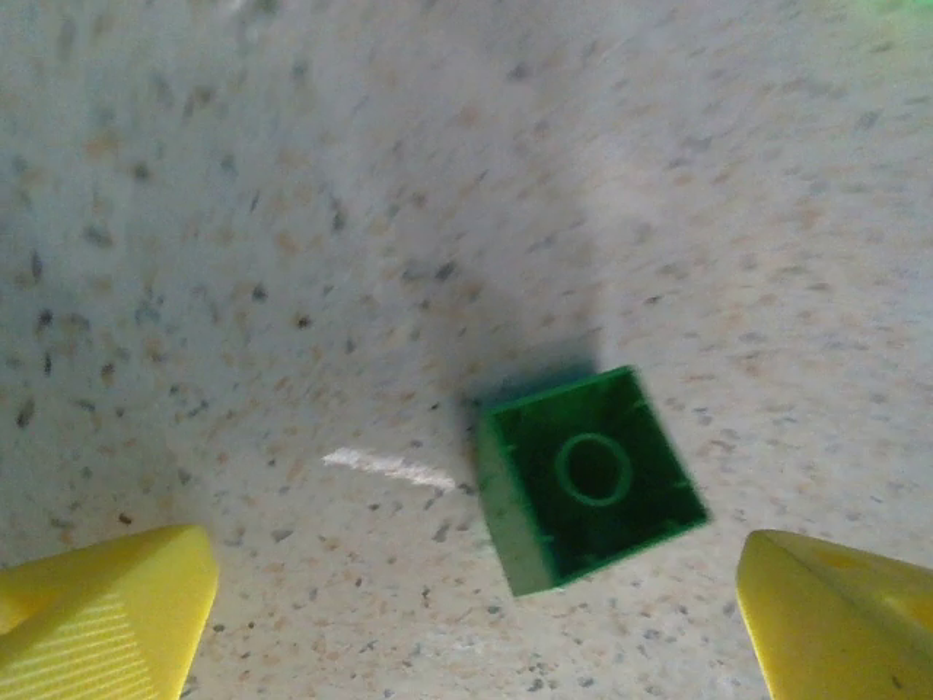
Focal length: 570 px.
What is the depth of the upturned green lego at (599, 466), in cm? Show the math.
Physical size ~ 3.8 cm
Edge pixels: (483, 511), (668, 440)
Apparent size = sqrt((668 - 483)**2 + (511 - 440)**2) = 198 px
Distance from the camera = focal length * physical size / apparent size = 570 * 3.8 / 198 = 10.9 cm
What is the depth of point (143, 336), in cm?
8.5
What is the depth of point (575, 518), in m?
0.099
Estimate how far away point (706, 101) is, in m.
0.108
